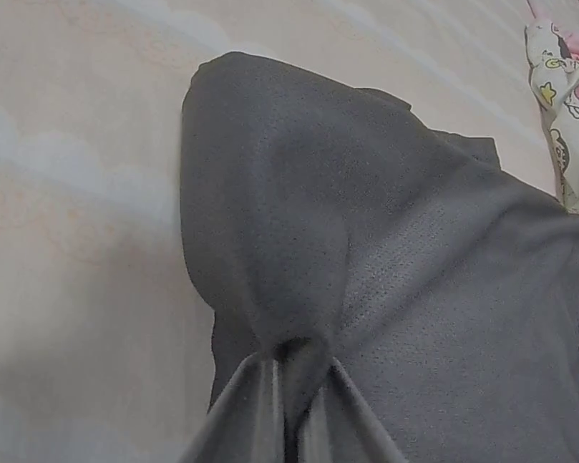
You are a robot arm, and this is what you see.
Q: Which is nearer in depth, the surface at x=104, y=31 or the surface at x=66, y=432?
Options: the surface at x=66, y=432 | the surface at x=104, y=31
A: the surface at x=66, y=432
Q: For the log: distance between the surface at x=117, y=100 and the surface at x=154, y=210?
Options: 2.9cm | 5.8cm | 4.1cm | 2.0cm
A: 4.1cm
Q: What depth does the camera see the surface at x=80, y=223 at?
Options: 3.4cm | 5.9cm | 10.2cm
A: 10.2cm
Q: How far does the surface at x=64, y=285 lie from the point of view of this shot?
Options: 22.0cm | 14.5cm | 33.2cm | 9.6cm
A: 9.6cm
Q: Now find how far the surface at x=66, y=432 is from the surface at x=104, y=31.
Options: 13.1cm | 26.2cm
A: 13.1cm
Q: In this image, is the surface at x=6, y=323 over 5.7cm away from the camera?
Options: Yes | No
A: Yes
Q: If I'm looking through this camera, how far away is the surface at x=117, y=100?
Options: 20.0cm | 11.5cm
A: 11.5cm
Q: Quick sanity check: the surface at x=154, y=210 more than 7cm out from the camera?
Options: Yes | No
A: Yes
